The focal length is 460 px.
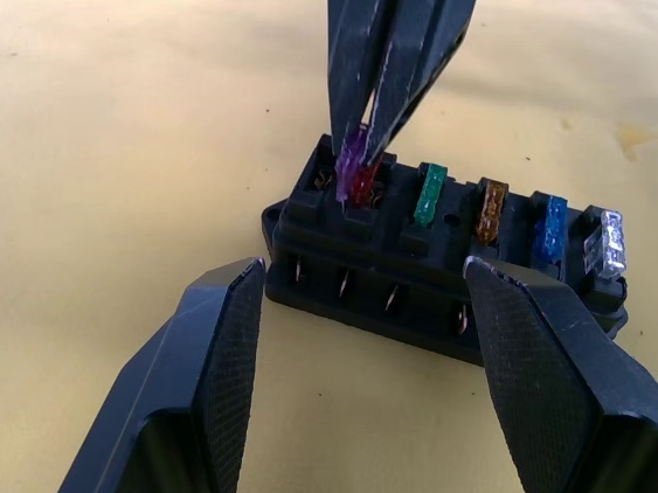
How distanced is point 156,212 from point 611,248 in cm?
13.4

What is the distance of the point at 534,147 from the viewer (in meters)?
0.193

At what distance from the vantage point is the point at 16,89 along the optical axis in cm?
18.3

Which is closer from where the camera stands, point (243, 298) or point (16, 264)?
point (243, 298)

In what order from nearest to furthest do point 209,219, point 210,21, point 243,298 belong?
point 243,298, point 209,219, point 210,21

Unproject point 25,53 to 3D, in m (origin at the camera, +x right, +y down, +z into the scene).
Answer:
(-0.134, -0.085, 0.197)

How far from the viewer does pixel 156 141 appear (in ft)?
0.564

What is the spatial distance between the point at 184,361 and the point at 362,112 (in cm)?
7.3

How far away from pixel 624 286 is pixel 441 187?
0.051 meters

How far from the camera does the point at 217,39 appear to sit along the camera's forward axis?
0.212 m

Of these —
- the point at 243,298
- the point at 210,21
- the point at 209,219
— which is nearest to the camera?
the point at 243,298

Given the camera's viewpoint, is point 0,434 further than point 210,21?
No

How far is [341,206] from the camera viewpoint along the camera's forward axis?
0.122m

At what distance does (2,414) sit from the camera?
0.113m

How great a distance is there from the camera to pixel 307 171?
0.120 metres

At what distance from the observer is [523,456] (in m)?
0.074

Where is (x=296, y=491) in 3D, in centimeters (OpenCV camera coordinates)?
(-0.8, 5.7, 10.9)

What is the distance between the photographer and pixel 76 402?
115mm

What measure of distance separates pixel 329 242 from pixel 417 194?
0.092 ft

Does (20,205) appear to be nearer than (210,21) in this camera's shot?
Yes

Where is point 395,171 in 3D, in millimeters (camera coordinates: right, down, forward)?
(18, -21, 128)

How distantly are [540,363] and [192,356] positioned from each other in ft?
0.163

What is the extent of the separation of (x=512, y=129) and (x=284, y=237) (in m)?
0.127
